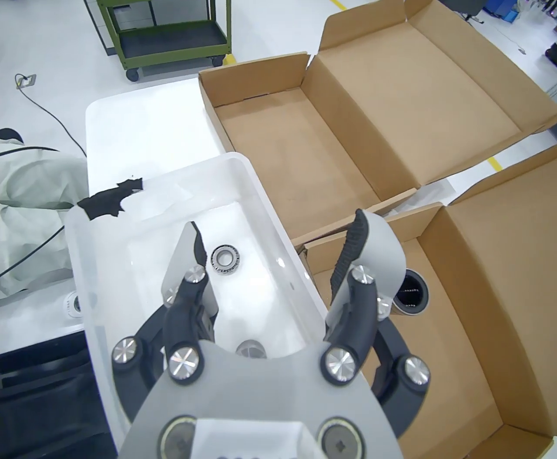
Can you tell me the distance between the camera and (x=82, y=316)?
0.544ft

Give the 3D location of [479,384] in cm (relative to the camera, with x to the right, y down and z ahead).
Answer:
(27.8, 21.9, 24.0)

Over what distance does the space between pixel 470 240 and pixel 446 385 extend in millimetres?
188

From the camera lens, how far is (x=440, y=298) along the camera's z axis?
0.916 ft

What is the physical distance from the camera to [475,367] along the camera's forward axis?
0.248m

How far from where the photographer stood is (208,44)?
46.56 inches

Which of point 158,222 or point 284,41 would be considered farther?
point 284,41

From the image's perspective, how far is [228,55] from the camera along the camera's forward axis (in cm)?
134.5

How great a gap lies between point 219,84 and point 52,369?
30.21 inches

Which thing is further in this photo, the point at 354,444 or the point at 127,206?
the point at 127,206

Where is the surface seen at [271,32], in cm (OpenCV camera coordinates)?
(0.3, -140.7, 148.8)

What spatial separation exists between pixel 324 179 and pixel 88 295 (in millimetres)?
327

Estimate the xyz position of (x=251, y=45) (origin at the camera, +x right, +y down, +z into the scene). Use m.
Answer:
(-0.137, -1.220, 1.399)

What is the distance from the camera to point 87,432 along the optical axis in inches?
15.92

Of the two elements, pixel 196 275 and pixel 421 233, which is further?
pixel 421 233

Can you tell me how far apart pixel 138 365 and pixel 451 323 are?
36.9 cm

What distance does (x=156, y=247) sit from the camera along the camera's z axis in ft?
0.936

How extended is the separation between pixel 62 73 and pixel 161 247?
175.5 centimetres

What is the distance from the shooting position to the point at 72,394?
43.5cm

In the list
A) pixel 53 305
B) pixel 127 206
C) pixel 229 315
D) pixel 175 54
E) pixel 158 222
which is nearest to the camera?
pixel 127 206

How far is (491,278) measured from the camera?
225mm

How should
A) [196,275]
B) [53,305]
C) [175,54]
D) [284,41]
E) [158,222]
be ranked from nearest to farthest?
[196,275] → [158,222] → [53,305] → [175,54] → [284,41]

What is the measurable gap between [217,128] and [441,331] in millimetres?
446
